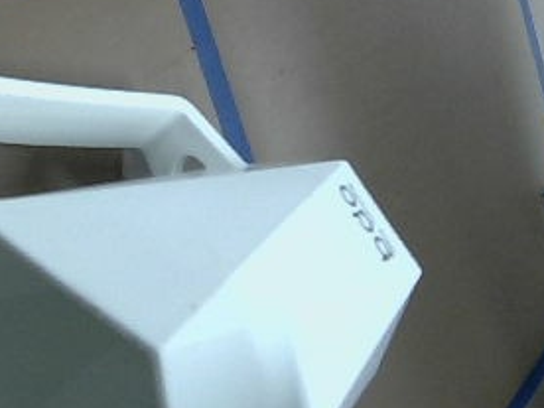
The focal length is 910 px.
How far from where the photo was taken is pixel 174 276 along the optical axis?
0.511 ft

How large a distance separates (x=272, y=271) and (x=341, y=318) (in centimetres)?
2.4

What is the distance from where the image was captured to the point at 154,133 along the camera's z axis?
9.14 inches

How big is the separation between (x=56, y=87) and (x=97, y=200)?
47 millimetres

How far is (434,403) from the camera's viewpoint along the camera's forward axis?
1.181 feet

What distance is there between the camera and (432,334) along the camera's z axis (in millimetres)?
363

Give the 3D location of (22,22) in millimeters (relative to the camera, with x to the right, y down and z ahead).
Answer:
(-60, -44, 215)

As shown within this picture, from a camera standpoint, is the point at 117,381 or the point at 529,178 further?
the point at 529,178

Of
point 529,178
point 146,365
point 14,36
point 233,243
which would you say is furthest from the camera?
point 529,178

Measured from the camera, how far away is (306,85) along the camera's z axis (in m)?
0.308

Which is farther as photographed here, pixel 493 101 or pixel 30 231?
pixel 493 101

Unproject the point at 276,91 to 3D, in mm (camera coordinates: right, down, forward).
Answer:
(2, -36, 295)

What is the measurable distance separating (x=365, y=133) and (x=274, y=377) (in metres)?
0.181

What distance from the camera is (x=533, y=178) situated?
45.1cm

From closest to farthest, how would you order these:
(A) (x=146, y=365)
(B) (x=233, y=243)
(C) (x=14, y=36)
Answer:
(A) (x=146, y=365), (B) (x=233, y=243), (C) (x=14, y=36)

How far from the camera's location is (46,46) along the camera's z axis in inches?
8.67

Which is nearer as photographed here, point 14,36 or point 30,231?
point 30,231

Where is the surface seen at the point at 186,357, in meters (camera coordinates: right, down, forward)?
(-0.014, 0.024, 0.145)

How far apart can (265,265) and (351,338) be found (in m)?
0.030

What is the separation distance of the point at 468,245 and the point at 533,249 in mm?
66

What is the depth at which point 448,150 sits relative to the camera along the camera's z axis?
0.385m

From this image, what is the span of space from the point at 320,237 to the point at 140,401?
0.220 feet

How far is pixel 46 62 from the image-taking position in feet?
0.721
